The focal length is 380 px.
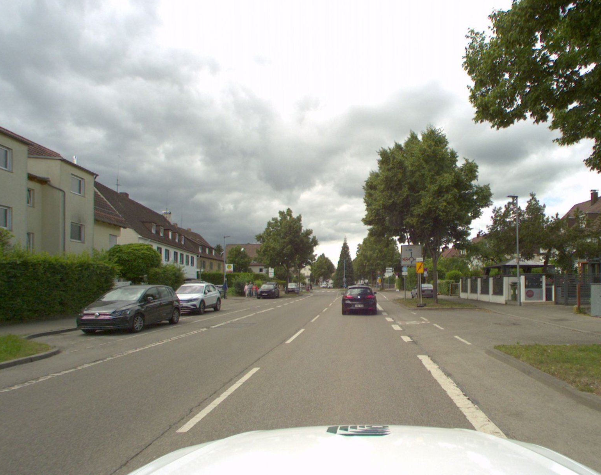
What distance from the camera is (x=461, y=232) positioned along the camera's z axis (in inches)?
921

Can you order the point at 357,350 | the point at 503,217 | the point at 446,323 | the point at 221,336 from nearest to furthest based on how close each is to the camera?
the point at 357,350 → the point at 221,336 → the point at 446,323 → the point at 503,217

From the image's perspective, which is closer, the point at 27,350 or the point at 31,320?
the point at 27,350

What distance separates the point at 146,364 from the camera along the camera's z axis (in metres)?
7.62

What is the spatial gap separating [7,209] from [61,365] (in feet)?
52.1

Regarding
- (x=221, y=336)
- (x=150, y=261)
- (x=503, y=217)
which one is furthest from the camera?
(x=150, y=261)

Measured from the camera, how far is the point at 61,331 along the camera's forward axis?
1364 centimetres

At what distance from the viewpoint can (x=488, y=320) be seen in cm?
1373

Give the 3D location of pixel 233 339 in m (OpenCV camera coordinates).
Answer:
(-1.78, 2.81, 10.63)

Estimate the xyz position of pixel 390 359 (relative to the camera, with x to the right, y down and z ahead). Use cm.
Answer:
(180, 236, 706)

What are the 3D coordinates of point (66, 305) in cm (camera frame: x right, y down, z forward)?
(-983, 299, 1766)

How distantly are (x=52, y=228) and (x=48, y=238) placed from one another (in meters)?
0.62

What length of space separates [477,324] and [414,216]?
1005 centimetres

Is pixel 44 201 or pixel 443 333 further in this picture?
pixel 44 201

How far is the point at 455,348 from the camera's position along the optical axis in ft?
26.5

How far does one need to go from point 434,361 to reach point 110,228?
28.3 meters

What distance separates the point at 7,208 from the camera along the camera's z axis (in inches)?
806

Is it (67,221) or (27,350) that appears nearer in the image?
(27,350)

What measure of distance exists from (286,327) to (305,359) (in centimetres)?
571

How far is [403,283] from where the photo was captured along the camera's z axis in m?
63.8

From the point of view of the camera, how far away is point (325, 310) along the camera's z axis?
2122 cm

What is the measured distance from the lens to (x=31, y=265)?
52.2 ft

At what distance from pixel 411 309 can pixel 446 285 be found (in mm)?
17956
